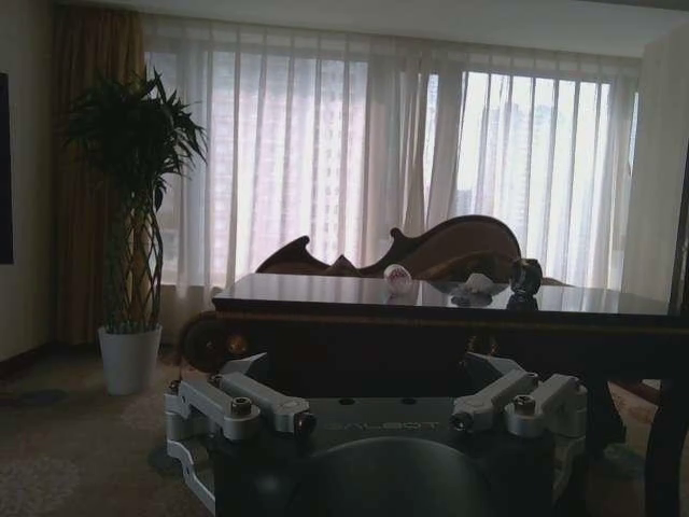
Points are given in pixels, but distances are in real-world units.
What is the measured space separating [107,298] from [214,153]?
1.272m

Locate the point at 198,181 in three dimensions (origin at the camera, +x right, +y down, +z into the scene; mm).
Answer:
(-1054, -579, 3016)

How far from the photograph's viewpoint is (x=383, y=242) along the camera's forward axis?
3143mm

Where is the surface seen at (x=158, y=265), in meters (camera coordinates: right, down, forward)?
(-1.059, 0.016, 2.384)

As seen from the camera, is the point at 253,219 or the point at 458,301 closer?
the point at 458,301

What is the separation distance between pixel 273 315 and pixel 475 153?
2.722 metres

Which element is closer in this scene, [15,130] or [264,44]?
[15,130]

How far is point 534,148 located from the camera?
3204 millimetres

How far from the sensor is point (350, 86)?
3039mm

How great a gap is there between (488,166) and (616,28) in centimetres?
109.8

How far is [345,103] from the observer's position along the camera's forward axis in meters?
3.041

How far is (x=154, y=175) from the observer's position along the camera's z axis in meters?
2.306

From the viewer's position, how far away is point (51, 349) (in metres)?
2.840

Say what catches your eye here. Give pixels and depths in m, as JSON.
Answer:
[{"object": "can", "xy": [524, 276], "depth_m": 1.112}, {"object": "paper wad", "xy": [397, 278], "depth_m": 1.040}]

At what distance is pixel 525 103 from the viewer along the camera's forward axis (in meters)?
3.176

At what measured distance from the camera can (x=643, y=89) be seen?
267.9cm

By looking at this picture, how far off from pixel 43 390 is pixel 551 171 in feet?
11.879

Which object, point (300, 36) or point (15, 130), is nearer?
point (15, 130)
